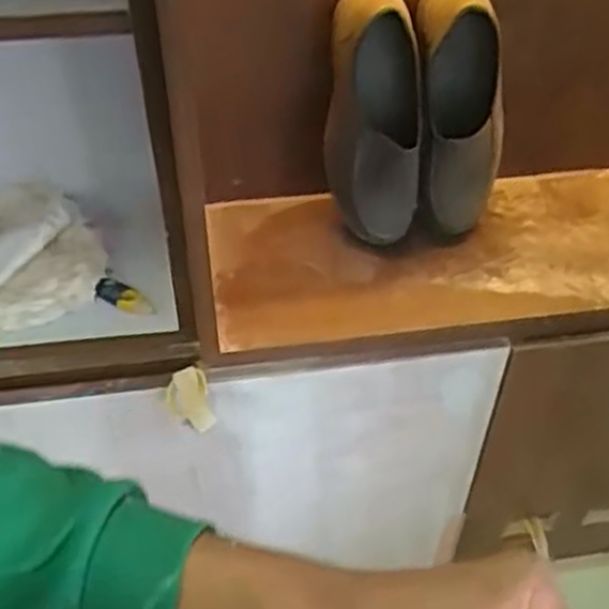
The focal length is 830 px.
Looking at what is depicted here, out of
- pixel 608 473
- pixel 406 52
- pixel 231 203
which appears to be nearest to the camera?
pixel 406 52

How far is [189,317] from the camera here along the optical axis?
2.956 feet

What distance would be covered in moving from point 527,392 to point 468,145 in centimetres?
30.7

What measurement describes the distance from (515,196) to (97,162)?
1.721ft

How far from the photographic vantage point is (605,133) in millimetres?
1158

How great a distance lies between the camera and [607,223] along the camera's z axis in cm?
104.3

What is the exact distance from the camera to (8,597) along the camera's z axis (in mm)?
311

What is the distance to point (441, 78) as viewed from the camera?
37.91 inches

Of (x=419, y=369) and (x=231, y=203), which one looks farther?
(x=231, y=203)

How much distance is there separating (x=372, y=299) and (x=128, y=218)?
1.029 ft

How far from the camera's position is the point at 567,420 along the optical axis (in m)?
1.08

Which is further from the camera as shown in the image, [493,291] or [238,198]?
[238,198]

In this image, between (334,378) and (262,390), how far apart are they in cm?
8.1

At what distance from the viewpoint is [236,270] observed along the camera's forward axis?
990mm

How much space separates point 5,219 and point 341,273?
392 millimetres

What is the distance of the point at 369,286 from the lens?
963 mm

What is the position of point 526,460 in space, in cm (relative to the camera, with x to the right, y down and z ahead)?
(30.6, 21.5, 112.8)

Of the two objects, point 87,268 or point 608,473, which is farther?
point 608,473

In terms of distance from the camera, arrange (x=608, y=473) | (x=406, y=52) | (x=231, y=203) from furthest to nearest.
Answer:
(x=608, y=473) → (x=231, y=203) → (x=406, y=52)

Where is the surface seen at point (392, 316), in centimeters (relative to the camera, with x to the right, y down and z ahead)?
(9.8, 1.3, 92.3)

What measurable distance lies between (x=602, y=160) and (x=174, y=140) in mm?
694

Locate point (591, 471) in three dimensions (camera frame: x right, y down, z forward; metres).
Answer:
(0.413, 0.240, 1.174)

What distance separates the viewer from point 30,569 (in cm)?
30.4
